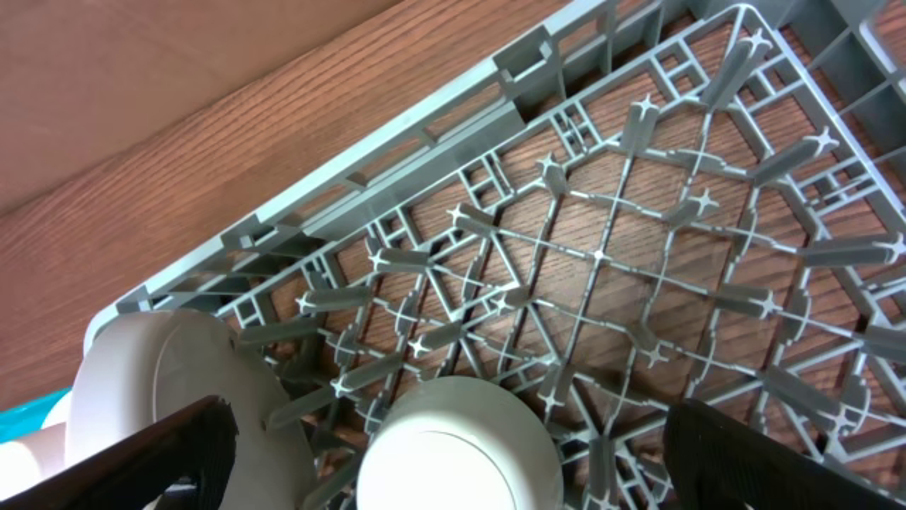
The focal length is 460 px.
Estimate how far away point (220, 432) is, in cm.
9.0
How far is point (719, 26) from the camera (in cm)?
28.8
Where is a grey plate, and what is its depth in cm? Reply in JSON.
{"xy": [169, 397], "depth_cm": 20.5}
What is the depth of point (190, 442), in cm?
7.9
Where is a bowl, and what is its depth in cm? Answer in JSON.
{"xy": [453, 446], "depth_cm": 23.1}
